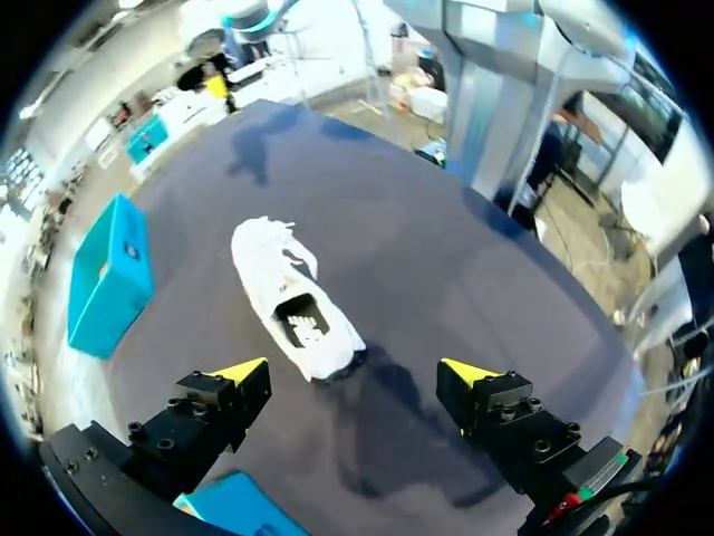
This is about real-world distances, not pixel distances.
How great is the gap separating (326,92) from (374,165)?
113.64 inches

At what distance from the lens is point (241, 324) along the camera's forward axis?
1.118 feet

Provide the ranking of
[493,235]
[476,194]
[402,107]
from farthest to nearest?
[402,107]
[476,194]
[493,235]

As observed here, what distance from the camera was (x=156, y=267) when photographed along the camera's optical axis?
1.364ft

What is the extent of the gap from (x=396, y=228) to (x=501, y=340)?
248mm

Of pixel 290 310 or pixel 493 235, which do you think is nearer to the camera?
pixel 290 310

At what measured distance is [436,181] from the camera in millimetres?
433

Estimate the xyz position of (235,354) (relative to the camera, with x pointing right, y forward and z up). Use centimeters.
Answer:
(-18.6, 32.0, -12.6)

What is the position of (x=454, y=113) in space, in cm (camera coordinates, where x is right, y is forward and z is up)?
(33.5, 61.1, 54.1)

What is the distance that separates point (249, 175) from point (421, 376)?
55.4 cm

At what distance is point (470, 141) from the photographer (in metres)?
0.587

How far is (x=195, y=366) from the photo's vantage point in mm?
313

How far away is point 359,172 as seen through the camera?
460 millimetres

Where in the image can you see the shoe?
(296,303)

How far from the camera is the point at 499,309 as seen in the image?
312 mm

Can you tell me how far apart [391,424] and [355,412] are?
1.99 inches

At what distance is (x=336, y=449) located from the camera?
0.251m
